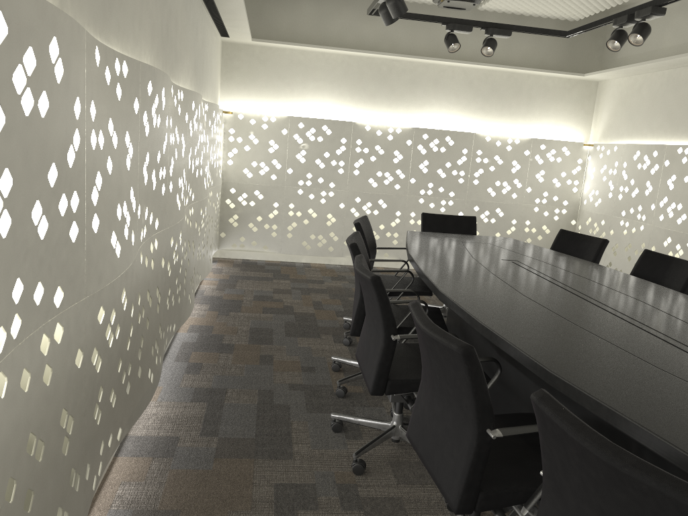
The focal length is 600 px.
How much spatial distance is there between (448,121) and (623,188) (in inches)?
67.9

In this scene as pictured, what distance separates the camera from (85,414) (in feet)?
5.19

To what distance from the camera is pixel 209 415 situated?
2572 mm

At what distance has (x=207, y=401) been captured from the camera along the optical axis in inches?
107

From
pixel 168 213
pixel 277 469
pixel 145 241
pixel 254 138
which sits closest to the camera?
pixel 277 469

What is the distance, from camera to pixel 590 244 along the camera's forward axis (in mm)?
3799

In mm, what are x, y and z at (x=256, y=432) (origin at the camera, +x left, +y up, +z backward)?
(360, -721, -2464)

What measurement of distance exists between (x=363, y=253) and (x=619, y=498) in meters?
2.15

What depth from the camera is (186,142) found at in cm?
315

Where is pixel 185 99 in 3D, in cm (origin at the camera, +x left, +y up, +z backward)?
(82, 81, -307)

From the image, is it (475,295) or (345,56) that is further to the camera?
(345,56)

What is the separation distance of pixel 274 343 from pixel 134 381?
1410 millimetres

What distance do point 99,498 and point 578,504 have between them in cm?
152

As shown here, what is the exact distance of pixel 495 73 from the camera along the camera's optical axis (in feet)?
19.1

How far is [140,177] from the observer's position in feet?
6.85

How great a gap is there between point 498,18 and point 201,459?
16.6ft

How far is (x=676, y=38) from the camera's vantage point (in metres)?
4.83

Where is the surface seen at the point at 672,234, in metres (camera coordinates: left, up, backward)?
(-2.54, 0.18, -4.61)

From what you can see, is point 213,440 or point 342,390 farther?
point 342,390

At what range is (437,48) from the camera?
5706mm

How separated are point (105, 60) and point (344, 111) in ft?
13.9

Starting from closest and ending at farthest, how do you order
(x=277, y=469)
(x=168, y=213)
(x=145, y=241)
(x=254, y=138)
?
(x=277, y=469), (x=145, y=241), (x=168, y=213), (x=254, y=138)

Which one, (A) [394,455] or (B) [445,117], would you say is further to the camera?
(B) [445,117]
